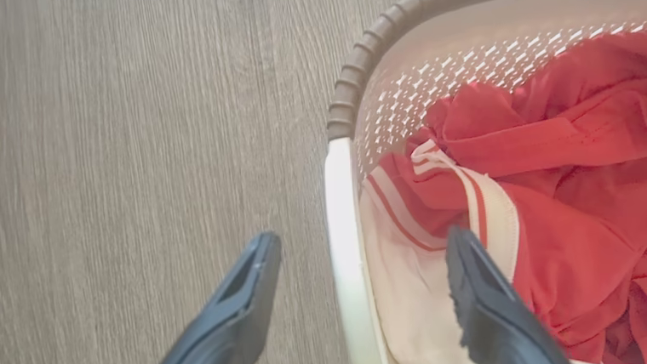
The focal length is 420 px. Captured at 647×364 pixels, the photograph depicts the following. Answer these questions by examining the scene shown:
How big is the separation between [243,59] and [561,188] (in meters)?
0.245

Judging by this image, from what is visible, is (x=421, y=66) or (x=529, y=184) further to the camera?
(x=529, y=184)

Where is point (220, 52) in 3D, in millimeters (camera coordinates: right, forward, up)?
(-79, 333, 100)

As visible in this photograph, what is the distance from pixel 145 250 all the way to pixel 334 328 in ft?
0.477

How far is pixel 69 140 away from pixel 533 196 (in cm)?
32.2

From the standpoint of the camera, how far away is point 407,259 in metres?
0.258

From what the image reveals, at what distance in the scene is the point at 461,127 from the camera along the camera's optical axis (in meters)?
0.235

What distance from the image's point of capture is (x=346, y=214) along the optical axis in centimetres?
14.7

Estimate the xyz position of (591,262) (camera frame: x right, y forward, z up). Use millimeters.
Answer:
(150, 216, -45)

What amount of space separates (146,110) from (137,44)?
5.3 cm

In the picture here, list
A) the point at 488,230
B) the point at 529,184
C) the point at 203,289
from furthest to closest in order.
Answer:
the point at 203,289
the point at 529,184
the point at 488,230

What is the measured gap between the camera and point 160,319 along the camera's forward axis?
0.994 feet

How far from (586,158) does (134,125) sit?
0.307 m

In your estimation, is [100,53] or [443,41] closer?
[443,41]

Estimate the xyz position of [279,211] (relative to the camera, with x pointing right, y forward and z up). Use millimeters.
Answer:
(-32, 313, -22)

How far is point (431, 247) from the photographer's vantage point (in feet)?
0.812

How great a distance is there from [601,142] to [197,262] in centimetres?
27.4

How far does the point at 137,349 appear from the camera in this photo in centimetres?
30.1

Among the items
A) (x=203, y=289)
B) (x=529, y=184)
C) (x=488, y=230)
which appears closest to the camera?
(x=488, y=230)

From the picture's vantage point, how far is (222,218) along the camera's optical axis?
0.313 metres

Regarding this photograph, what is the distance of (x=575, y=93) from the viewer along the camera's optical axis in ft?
0.729

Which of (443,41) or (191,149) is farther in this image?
(191,149)

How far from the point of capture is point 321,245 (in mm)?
309
